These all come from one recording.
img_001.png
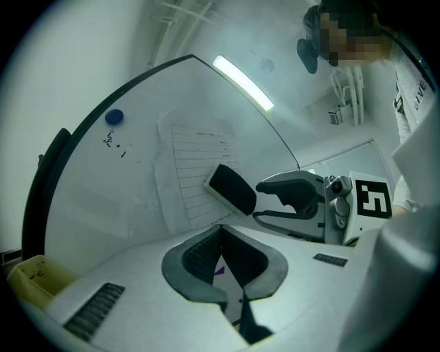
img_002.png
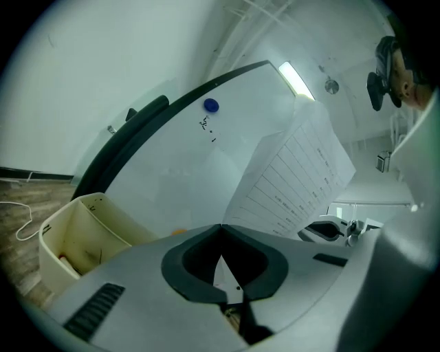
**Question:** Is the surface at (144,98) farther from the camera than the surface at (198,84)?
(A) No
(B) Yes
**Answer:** (A)

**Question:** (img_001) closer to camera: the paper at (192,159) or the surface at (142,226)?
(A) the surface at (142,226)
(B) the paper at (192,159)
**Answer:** (A)

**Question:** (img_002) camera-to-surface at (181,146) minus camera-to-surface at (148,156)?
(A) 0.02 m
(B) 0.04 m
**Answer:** (A)

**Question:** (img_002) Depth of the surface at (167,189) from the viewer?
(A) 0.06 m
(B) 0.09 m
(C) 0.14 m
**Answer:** (C)

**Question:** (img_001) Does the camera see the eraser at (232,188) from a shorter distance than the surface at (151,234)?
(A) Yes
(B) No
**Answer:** (B)

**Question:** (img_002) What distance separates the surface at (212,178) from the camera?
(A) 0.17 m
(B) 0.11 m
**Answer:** (A)

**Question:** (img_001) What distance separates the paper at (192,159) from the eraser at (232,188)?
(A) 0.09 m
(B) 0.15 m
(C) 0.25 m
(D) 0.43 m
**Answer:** (A)

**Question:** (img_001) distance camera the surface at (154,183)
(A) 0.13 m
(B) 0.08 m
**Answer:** (A)

